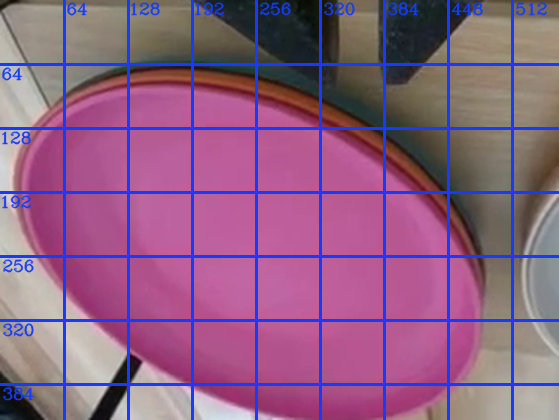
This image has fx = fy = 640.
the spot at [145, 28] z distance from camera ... 25.7 cm.
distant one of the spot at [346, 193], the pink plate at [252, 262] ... The pink plate at [252, 262].
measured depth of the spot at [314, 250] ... 28.4 cm.
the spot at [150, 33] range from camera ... 25.8 cm.
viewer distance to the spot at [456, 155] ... 24.8 cm.
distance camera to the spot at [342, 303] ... 29.9 cm.
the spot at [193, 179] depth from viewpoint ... 28.0 cm.
